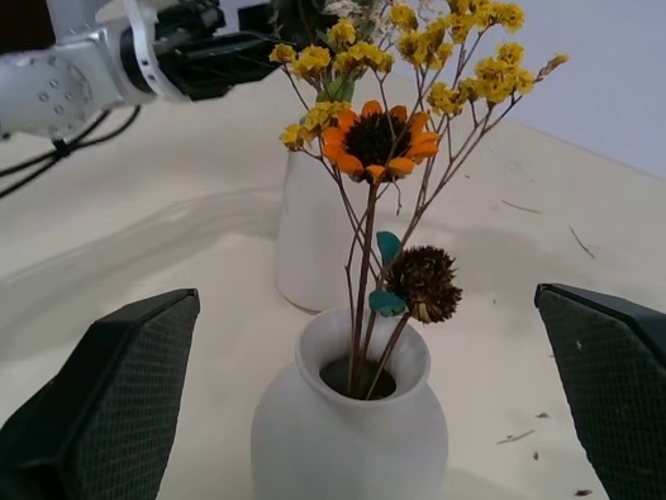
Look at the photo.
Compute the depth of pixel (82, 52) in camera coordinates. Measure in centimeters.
31.3 cm
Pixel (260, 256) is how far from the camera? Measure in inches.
17.2 in
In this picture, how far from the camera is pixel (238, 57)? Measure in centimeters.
29.9 cm
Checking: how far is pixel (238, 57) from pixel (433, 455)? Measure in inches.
9.5 in
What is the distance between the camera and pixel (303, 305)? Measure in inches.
15.0 in
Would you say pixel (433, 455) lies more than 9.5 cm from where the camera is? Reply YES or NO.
YES
